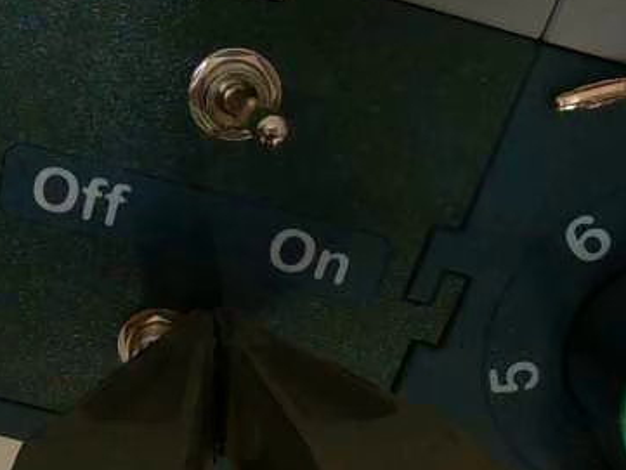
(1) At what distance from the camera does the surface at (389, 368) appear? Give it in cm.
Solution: About 16.0 cm.
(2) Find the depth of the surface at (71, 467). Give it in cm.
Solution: About 7.5 cm.
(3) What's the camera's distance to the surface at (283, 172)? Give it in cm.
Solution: About 14.1 cm.
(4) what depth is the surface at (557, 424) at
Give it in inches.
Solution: About 6.7 in.
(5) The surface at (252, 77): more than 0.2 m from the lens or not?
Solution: No.
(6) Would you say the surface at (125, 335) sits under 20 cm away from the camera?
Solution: Yes.
